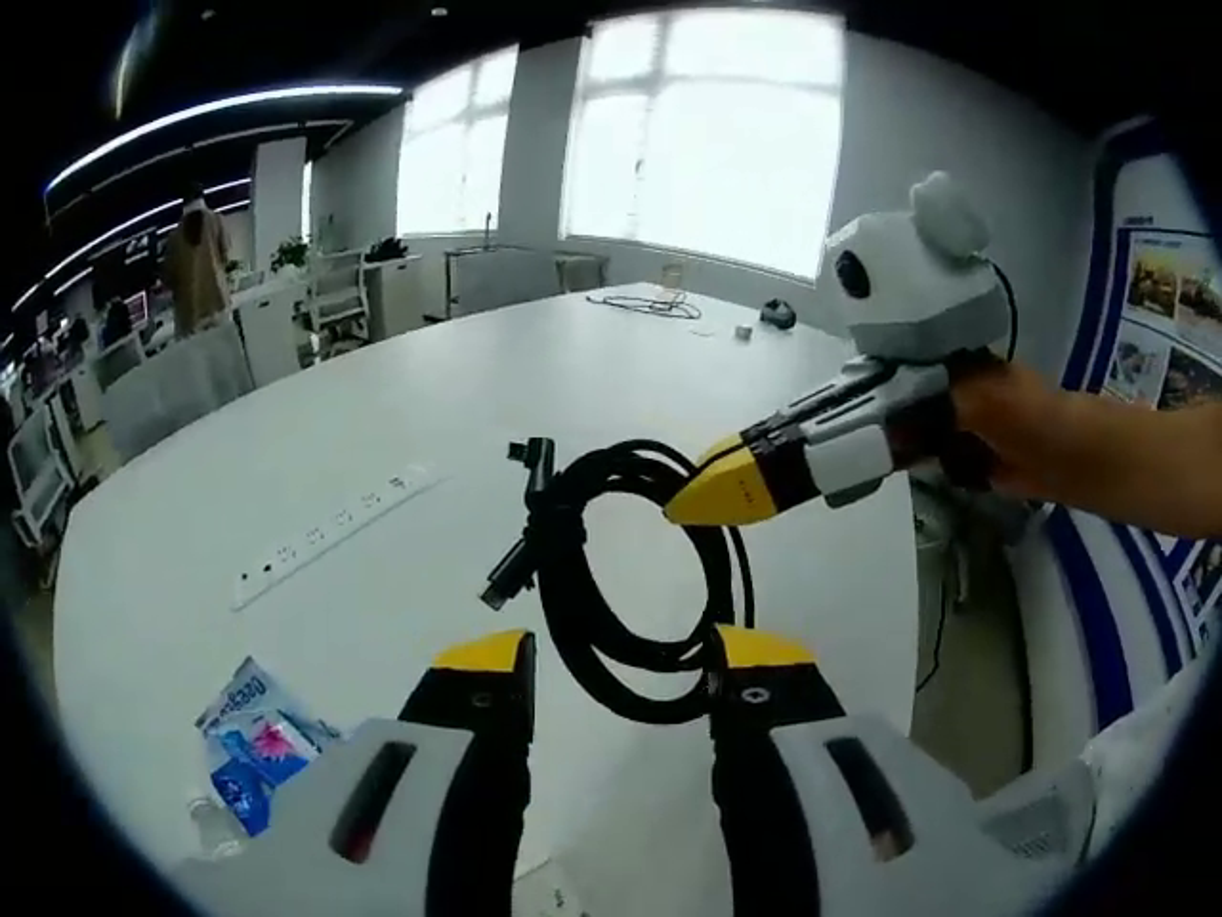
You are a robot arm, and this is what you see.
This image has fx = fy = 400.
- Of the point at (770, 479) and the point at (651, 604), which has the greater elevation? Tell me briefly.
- Of the point at (770, 479) and the point at (651, 604), the point at (770, 479) is higher.
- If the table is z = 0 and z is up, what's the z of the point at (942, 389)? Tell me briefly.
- Relative to the table, the height of the point at (942, 389) is 0.265 meters.
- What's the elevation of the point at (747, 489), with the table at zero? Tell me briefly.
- The point at (747, 489) is 0.207 meters above the table.
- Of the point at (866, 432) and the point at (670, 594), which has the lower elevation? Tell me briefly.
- Of the point at (866, 432) and the point at (670, 594), the point at (670, 594) is lower.
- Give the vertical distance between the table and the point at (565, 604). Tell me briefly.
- The point at (565, 604) is 0.196 meters above the table.
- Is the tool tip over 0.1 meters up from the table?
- Yes.
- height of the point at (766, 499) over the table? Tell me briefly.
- Relative to the table, the height of the point at (766, 499) is 0.205 meters.
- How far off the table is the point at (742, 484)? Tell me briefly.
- The point at (742, 484) is 0.208 meters above the table.
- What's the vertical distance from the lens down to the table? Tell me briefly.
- The camera is 0.295 meters above the table.
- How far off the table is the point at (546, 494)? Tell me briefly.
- The point at (546, 494) is 0.213 meters above the table.
